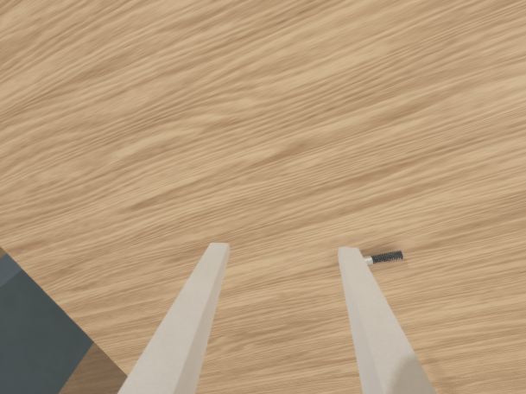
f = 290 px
(1) From the tips of the fingers, how far forward along the approach axis is the bolt at (383,257), in mm? A rough figure will do.
Solution: ~107 mm.
(2) Going 48 mm along the direction the fingers point: short of the surface at (495,110) still? Return a boolean.
Solution: True
(3) To get my fingers lined up with the bolt at (383,257), which way and how far do I move sideways, in mm? A rough figure will do.
Solution: 84 mm to the right.
(4) Which is closer to the gripper's jaws: the surface at (332,149), or the surface at (519,349)?
Solution: The surface at (332,149).
